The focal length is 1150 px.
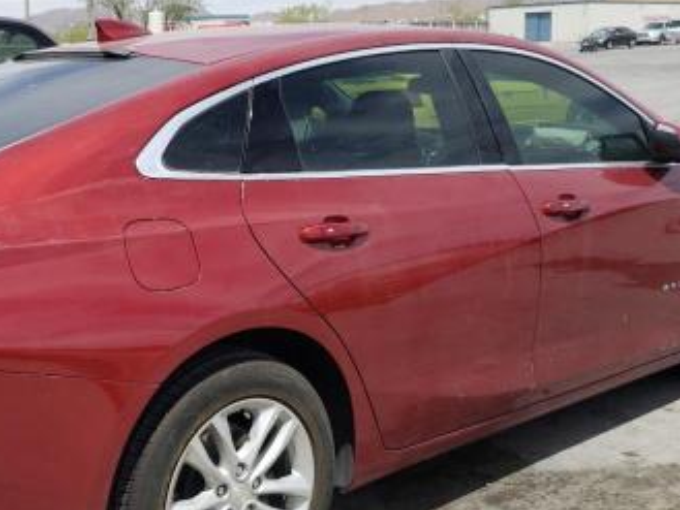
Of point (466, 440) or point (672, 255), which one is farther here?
point (672, 255)

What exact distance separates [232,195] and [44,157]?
0.53 meters

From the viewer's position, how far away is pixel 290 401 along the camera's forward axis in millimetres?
3141

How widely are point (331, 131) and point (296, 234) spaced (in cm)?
45

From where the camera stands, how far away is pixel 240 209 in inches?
121

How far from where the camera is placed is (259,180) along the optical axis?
10.4ft

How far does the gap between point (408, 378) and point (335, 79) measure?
0.94 m

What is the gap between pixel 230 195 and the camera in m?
3.07

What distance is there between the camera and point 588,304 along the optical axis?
4.18 m

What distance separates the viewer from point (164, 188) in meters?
2.94

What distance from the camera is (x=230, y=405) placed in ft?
9.76

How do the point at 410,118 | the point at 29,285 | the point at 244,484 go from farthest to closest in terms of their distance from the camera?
the point at 410,118 → the point at 244,484 → the point at 29,285

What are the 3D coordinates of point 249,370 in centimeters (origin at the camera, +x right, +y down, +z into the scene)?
(-24, 30, 301)

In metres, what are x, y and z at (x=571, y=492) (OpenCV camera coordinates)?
(0.80, 0.83, 4.09)

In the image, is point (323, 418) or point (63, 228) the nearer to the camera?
point (63, 228)

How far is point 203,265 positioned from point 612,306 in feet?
6.37

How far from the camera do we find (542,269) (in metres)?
3.94

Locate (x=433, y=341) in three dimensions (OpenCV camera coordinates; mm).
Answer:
(282, 267, 3572)

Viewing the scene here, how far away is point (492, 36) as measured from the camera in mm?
4240

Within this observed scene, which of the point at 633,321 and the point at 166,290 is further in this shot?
the point at 633,321

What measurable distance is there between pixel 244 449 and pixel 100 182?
0.82m

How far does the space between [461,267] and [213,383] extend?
1034 millimetres

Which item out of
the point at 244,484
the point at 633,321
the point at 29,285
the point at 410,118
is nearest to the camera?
the point at 29,285
